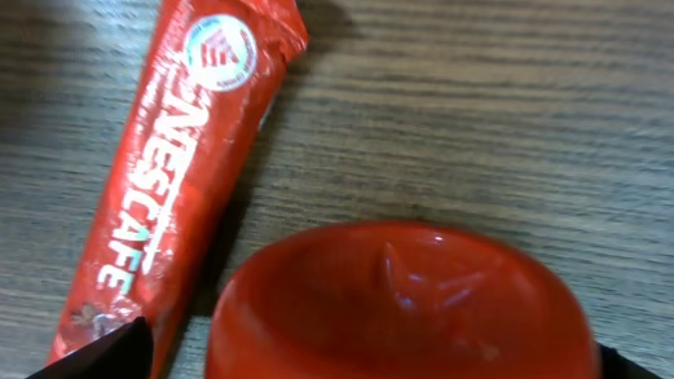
Operator: Taking 6.5in as the threshold, is pixel (190, 114) beyond it from the camera? True or false?
Robot: False
Operator: What's the extra depth of pixel (277, 219) beyond pixel (232, 378)?
Robot: The gap is 1.4in.
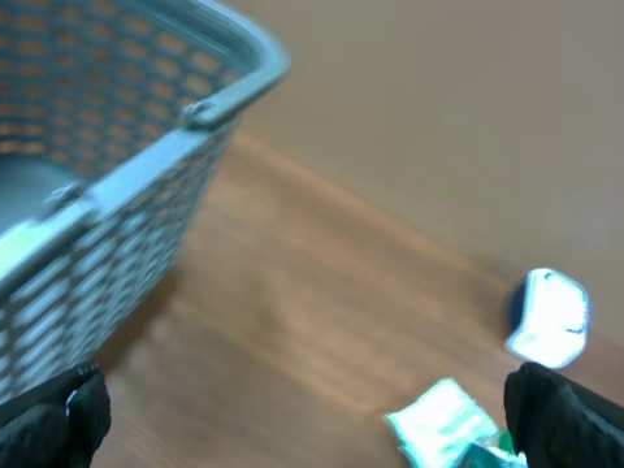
Operator: Taking 32in as the threshold, is pixel (73, 68) beyond it from the camera? True or false?
Robot: False
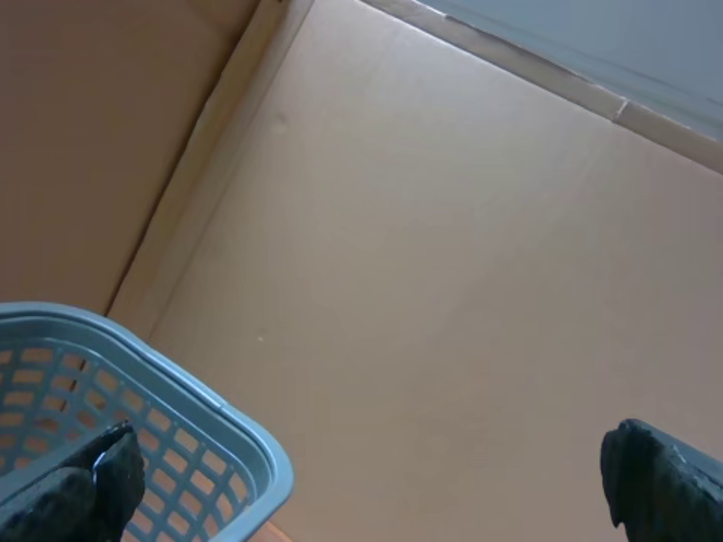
Operator: Taking 20in as the threshold, is pixel (279, 313) beyond it from the camera? True or false?
Robot: True
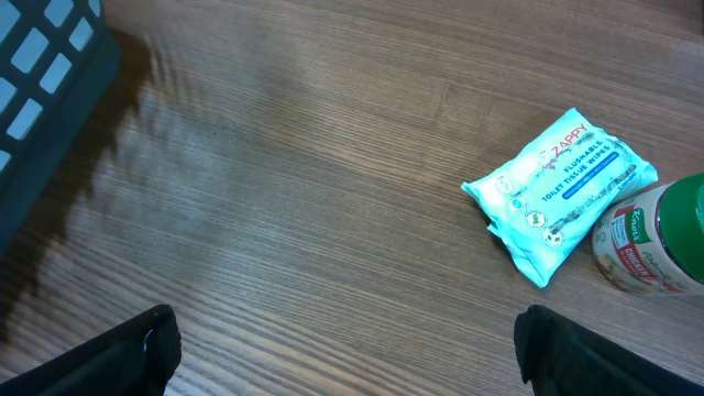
Operator: Taking 20in as the threshold, is pixel (547, 300) beyond it from the camera? True or false?
Robot: False
